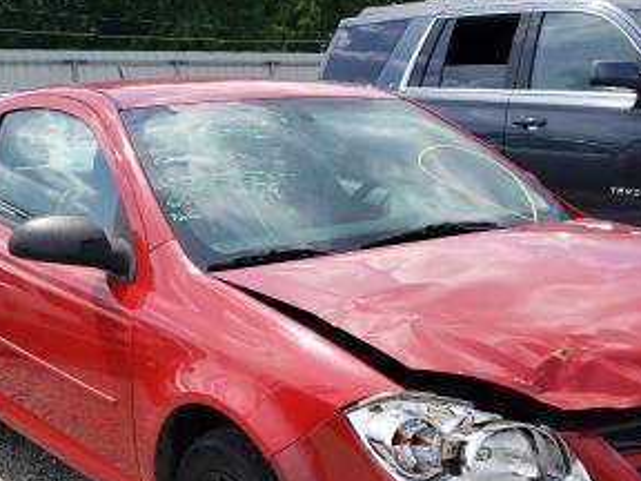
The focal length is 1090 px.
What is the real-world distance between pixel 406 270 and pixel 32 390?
1.60 m

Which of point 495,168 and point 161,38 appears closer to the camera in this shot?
point 495,168

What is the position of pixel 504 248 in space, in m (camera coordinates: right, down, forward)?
(0.54, 0.02, 3.19)

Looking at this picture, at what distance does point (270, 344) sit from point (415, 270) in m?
0.50

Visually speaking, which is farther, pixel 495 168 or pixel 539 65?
pixel 539 65

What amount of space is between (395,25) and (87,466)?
204 inches

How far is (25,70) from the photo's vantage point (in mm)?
29193

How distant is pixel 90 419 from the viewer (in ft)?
11.4

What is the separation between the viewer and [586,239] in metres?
3.33

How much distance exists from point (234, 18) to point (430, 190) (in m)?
47.8

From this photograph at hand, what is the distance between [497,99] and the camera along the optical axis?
7126 mm

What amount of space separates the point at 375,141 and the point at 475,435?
5.56 ft

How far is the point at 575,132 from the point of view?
6564 millimetres

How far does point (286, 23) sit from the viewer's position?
183 feet

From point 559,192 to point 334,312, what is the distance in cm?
422

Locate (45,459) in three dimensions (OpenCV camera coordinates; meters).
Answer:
(-1.19, 0.95, 4.69)

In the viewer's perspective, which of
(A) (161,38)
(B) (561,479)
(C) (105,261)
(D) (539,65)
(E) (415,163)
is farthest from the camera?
(A) (161,38)

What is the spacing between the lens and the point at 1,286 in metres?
3.99

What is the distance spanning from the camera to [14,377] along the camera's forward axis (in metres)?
3.99

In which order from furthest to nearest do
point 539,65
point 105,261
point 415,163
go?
point 539,65
point 415,163
point 105,261

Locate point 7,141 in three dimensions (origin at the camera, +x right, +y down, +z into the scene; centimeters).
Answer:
(-123, -38, 440)

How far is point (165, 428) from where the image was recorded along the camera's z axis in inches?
119

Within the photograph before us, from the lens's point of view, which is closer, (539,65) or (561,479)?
(561,479)
